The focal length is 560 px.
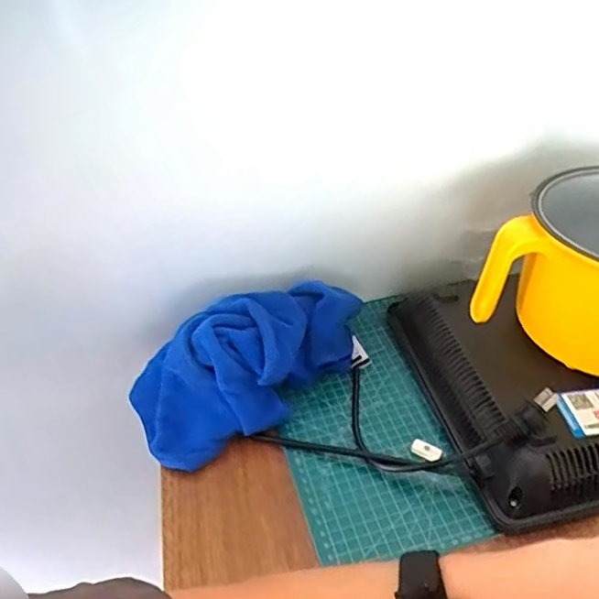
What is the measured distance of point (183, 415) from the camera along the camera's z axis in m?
0.50

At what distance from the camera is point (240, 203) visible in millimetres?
458

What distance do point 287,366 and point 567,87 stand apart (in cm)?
38.5

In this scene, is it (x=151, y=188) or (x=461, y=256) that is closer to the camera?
(x=151, y=188)

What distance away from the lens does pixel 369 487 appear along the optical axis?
47.5cm

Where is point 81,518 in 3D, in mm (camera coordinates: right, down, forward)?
(-306, 308, 790)

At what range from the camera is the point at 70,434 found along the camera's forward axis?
0.72 meters

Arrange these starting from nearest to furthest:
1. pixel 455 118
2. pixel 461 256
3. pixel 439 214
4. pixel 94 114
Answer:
1. pixel 94 114
2. pixel 455 118
3. pixel 439 214
4. pixel 461 256

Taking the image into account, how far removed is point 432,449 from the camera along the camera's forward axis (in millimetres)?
500

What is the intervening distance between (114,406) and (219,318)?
285mm

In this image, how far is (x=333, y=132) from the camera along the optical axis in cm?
44.2

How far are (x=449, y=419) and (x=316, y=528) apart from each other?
15.3 centimetres

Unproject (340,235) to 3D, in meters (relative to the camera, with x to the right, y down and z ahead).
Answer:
(0.041, -0.064, 0.566)

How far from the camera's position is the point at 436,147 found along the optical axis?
0.53 meters

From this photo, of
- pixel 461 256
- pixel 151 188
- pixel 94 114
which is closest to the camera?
pixel 94 114

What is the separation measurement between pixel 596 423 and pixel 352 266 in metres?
0.28

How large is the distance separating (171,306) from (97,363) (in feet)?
0.42

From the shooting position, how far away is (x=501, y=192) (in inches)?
23.51

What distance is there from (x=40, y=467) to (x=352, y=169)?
1.847 ft

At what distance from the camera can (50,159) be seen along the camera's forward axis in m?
0.29

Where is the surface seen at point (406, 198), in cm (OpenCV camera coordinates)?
(10.5, -10.0, 55.6)

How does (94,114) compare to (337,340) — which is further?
(337,340)

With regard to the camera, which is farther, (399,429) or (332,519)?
(399,429)
